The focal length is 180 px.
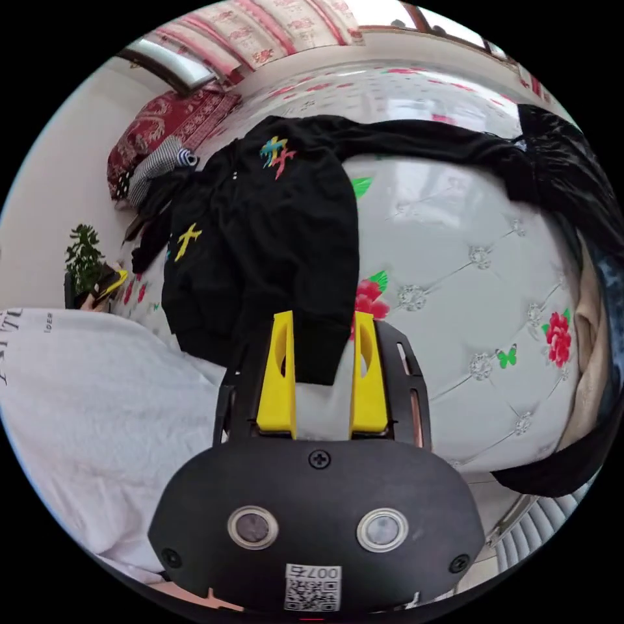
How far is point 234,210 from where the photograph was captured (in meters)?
0.388

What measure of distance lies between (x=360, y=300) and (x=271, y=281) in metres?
0.165

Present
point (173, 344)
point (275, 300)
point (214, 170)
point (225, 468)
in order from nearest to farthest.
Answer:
point (225, 468) → point (275, 300) → point (173, 344) → point (214, 170)

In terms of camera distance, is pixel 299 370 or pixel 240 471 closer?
pixel 240 471

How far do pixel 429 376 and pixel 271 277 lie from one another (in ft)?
1.010

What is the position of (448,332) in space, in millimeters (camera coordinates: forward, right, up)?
(219, 192, -18)

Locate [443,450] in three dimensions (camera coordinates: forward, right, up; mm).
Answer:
(188, 192, -193)

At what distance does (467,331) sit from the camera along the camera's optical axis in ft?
0.685

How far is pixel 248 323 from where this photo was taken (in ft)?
1.069

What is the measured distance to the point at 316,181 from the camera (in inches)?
12.81

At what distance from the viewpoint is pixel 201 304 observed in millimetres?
385

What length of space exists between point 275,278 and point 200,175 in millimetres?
888

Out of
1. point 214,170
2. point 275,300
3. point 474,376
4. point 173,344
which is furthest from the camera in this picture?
point 214,170

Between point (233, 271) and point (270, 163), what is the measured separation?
40.7cm

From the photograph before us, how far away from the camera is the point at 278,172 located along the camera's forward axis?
42.0 centimetres

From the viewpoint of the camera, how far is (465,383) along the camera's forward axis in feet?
0.647

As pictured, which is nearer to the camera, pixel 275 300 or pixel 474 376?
pixel 474 376

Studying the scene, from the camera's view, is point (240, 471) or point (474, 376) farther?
point (474, 376)

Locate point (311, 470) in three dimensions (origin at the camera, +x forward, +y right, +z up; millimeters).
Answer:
(41, -1, -42)

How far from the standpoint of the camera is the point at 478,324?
0.203 m

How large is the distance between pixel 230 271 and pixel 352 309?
278 mm

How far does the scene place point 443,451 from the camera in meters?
0.187

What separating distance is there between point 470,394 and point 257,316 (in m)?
0.370
